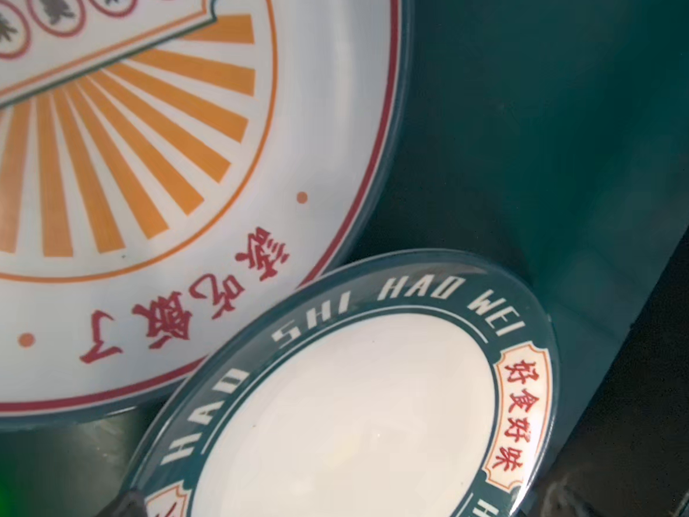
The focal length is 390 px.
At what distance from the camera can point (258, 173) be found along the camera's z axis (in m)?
0.128

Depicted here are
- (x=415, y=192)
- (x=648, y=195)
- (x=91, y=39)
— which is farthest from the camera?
(x=648, y=195)

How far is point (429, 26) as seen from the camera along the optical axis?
0.148 m

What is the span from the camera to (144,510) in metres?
0.084

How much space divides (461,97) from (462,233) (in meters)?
0.052

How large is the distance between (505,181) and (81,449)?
19.2 cm

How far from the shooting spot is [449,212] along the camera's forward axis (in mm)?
170

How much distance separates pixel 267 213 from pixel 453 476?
0.151 m

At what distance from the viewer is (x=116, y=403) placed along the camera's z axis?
112 mm

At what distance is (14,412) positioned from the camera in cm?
10.3

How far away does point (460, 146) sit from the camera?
0.164 meters

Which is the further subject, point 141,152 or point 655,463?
point 655,463

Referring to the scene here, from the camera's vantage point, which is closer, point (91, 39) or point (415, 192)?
point (91, 39)

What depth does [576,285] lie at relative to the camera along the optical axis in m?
0.212

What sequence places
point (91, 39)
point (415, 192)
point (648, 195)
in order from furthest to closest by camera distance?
point (648, 195) → point (415, 192) → point (91, 39)

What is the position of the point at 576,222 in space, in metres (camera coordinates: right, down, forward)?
(0.117, -0.016, 0.200)

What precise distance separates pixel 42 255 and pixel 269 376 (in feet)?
0.242

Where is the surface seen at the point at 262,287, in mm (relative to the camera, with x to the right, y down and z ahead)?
(-27, 9, 127)

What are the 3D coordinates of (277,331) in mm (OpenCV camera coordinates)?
(-19, 20, 112)

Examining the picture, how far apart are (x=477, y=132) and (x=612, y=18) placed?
82mm

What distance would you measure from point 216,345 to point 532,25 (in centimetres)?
16.9

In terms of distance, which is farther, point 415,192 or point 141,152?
point 415,192

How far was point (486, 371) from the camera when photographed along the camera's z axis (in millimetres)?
178
